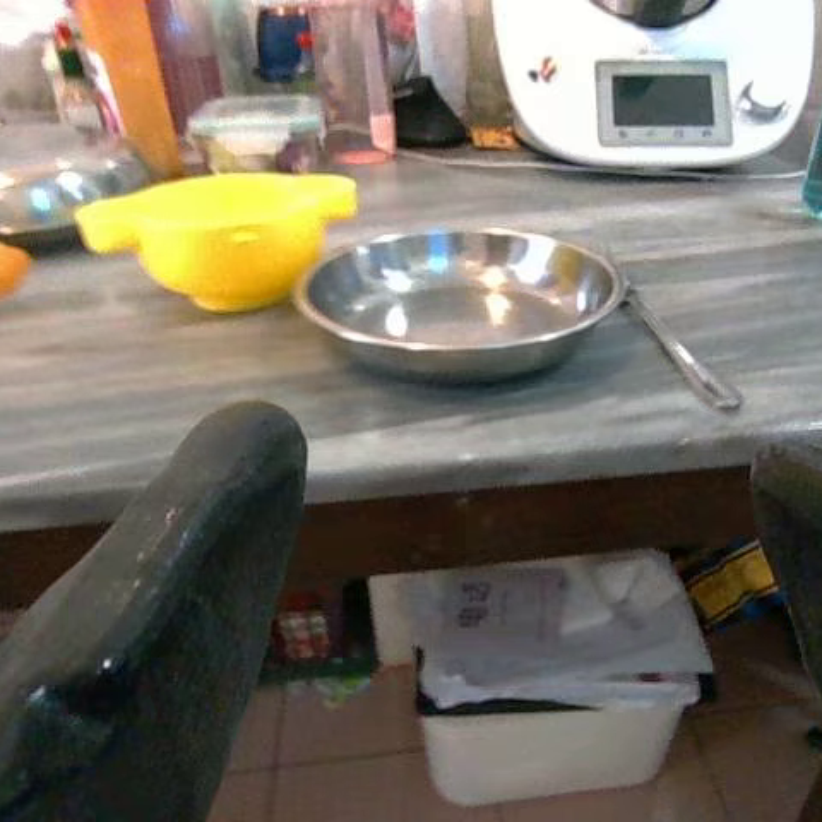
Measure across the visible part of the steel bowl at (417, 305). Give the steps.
True span ≈ 14.8 cm
Endpoints: (298, 305), (619, 305)
Span in the image = 619 − 298 = 321 px
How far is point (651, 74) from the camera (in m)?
0.629
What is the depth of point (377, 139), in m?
0.686
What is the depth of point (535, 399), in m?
0.300
